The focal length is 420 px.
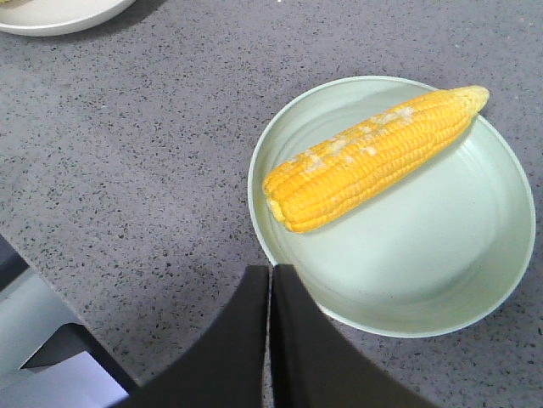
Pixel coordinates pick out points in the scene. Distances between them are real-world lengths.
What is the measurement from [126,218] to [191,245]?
5.0 centimetres

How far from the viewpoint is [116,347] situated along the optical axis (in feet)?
0.843

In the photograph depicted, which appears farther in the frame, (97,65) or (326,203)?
(97,65)

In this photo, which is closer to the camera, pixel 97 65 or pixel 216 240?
pixel 216 240

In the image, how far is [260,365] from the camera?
72 mm

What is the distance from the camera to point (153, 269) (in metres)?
0.278

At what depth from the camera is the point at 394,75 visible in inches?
14.24

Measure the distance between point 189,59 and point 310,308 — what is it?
12.28 inches

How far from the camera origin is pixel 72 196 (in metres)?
0.301

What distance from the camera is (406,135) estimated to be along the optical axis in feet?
0.912

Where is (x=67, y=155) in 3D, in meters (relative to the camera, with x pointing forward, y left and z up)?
(0.315, 0.153, 0.025)

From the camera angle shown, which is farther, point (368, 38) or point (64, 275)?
point (368, 38)

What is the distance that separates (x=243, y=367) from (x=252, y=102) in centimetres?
29.1

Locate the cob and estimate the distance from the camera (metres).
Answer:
[373, 157], 0.270 metres

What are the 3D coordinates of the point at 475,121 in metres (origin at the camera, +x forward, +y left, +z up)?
(0.313, -0.150, 0.050)

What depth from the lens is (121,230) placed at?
290mm

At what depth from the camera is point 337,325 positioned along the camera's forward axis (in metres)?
0.270

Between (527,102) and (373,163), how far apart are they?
17.8cm
